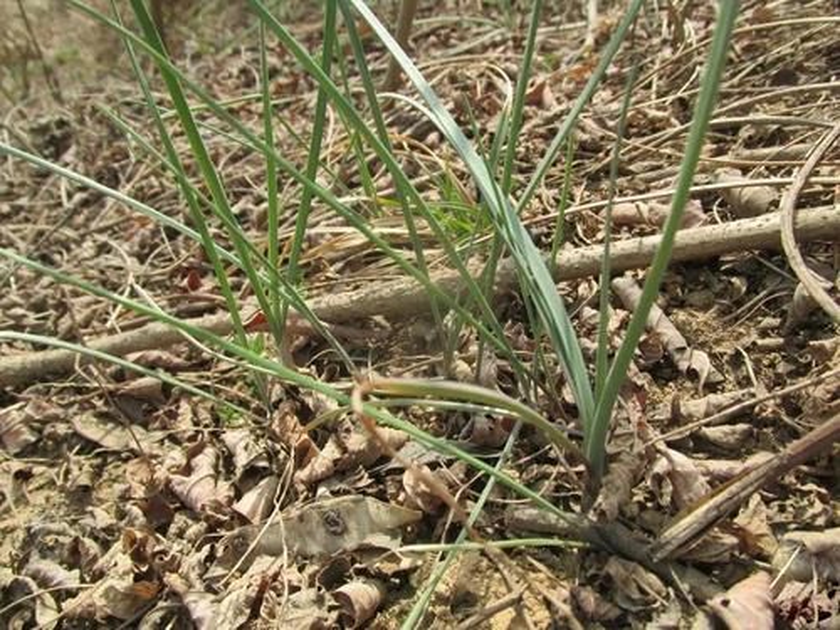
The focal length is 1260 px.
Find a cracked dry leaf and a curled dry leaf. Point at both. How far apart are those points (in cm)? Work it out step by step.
Cracked dry leaf: pixel (321, 530), depth ≈ 35.5 cm
Curled dry leaf: pixel (667, 335), depth ≈ 37.7 cm
Gap in the image plane ≈ 11.5 cm
Depth gap = 37.7 − 35.5 = 2.2 cm
Distance = √(gap in the image plane² + depth gap²) = √(11.5² + 2.2²) = 11.7 cm
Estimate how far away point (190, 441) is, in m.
0.410
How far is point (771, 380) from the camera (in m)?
0.359
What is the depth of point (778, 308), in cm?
37.6
